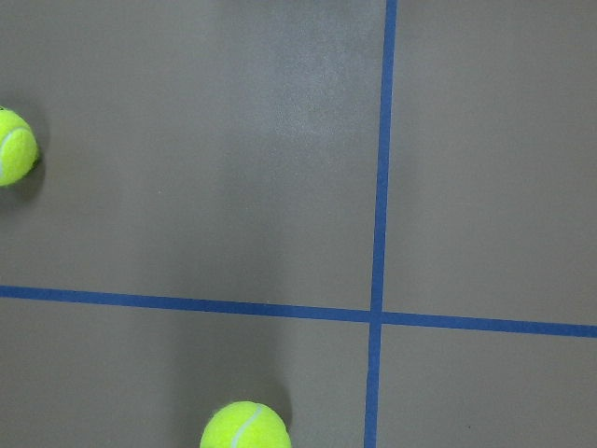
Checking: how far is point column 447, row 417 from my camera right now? Roughly 36.2 centimetres from the viewpoint.
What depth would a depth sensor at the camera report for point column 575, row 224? The camera is 38.2 centimetres from point column 575, row 224.
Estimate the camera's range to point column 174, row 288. The camera is 37.8 centimetres from point column 174, row 288.
